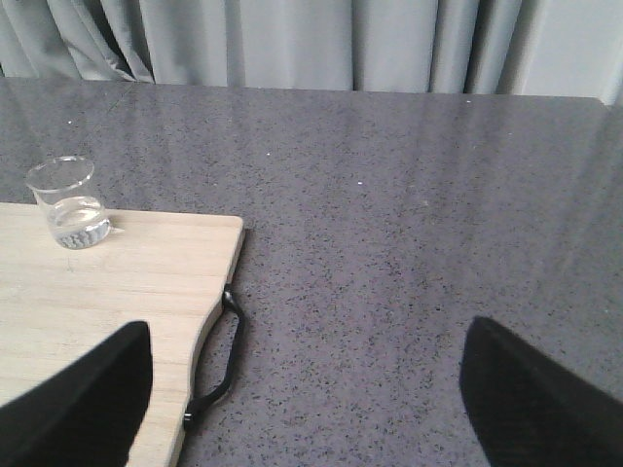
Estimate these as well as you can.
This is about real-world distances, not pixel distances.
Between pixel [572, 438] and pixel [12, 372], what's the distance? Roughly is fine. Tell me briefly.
Estimated: 329 millimeters.
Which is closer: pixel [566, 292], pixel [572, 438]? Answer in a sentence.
Pretty sure it's pixel [572, 438].
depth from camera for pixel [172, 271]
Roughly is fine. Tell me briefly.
Estimated at 375 millimeters.
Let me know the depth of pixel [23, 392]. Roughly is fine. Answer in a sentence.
It's roughly 291 millimeters from the lens.
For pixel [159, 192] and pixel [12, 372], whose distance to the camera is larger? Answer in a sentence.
It would be pixel [159, 192].
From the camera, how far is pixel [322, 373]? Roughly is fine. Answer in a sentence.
The camera is 326 millimeters from pixel [322, 373].
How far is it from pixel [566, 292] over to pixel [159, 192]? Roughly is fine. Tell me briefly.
Estimated: 388 millimeters.
